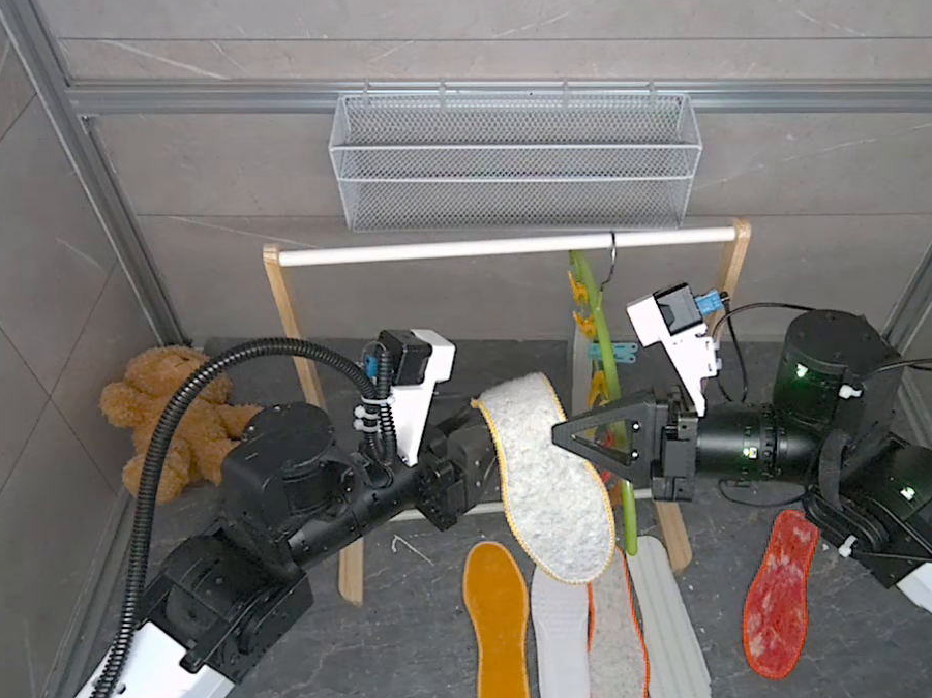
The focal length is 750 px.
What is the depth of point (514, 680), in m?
0.875
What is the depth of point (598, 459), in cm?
56.3
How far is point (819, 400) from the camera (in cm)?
47.9
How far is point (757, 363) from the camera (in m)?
1.214
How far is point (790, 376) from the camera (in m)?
0.485
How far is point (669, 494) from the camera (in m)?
0.518
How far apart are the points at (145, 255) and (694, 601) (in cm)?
91.6
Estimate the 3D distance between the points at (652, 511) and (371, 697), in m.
0.434
